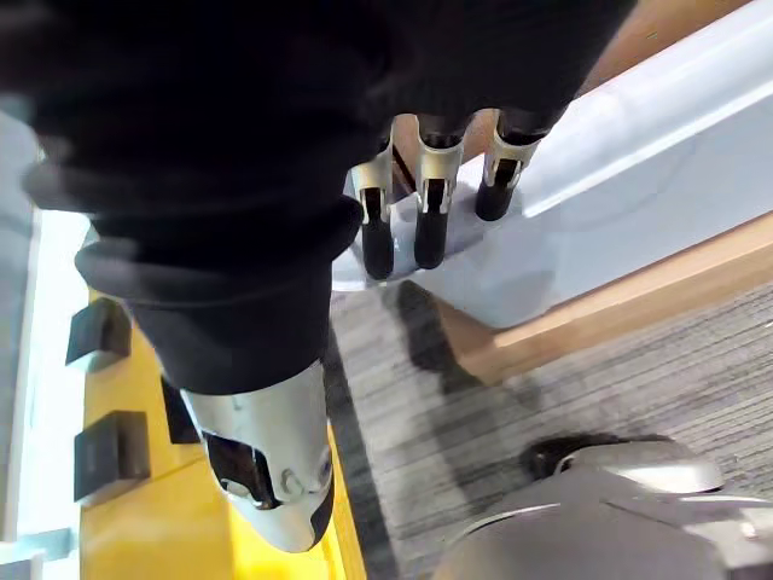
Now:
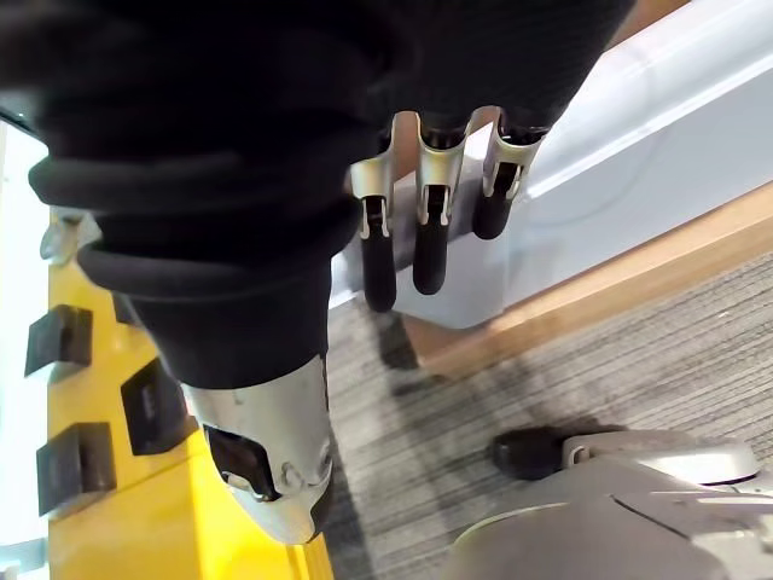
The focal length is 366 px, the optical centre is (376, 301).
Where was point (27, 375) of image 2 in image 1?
[67, 363]
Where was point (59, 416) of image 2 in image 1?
[97, 403]
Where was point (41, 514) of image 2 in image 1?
[76, 499]
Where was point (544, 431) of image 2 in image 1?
[581, 440]
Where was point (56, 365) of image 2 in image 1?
[96, 354]
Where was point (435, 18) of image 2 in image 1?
on the gripper
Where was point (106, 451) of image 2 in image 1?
[142, 440]
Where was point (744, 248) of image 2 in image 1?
out of view
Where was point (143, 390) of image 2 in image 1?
hidden
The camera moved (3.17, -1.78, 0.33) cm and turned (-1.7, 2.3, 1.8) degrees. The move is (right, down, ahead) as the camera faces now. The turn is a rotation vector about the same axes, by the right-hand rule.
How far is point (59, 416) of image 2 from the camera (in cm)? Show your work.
In image 1: (97, 403)
Lens distortion: small
With the camera's turn undone = (97, 403) rotated by (1.7, -2.3, -1.8) degrees = (79, 404)
Disparity in x = 79 - 59 = 20 px
Pixels from centre = 79 - 376 = -297 px
Depth = (focal length * move right - pixels from centre * move ahead) / disparity = (366 * 3.17 - (-297) * 0.33) / 20 = (1160.22 - (-98.01)) / 20 = 1258.23 / 20 = 62.9 cm
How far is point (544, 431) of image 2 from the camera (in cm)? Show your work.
In image 1: (581, 440)
Lens distortion: small
With the camera's turn undone = (581, 440) rotated by (1.7, -2.3, -1.8) degrees = (564, 419)
Disparity in x = 564 - 544 = 20 px
Pixels from centre = 564 - 376 = 188 px
Depth = (focal length * move right - pixels from centre * move ahead) / disparity = (366 * 3.17 - 188 * 0.33) / 20 = (1160.22 - 62.04) / 20 = 1098.18 / 20 = 54.9 cm
